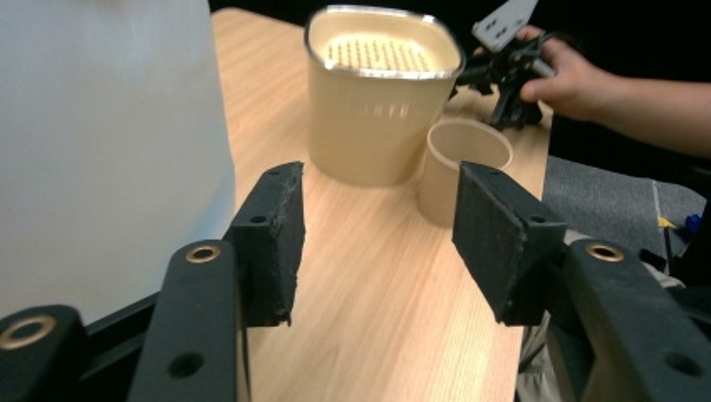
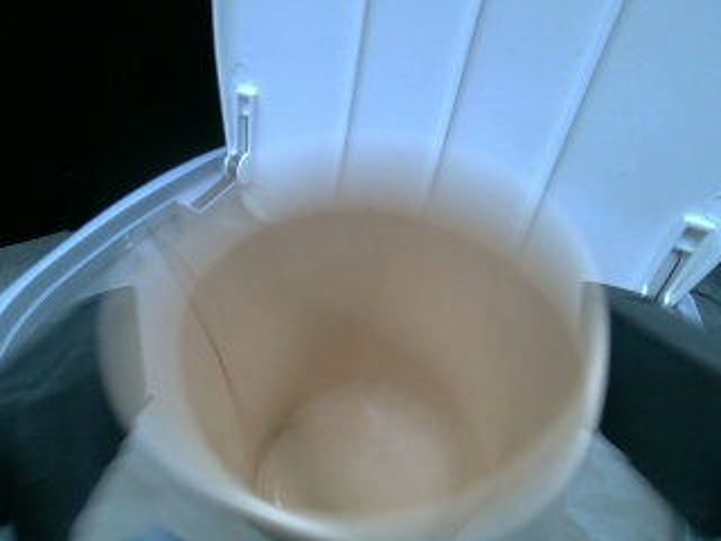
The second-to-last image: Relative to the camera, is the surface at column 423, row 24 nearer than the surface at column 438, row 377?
No.
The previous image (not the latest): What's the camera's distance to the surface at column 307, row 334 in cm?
27.0 centimetres.
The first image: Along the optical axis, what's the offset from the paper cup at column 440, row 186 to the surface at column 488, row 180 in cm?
-22.2 centimetres.
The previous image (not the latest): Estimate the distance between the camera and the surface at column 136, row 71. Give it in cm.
10.8 centimetres.
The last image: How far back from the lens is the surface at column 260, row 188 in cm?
18.9 centimetres.
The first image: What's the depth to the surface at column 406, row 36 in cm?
38.7 centimetres.
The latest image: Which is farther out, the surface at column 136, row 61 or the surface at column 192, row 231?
The surface at column 136, row 61.
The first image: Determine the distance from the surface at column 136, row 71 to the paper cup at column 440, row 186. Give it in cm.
25.6 centimetres.
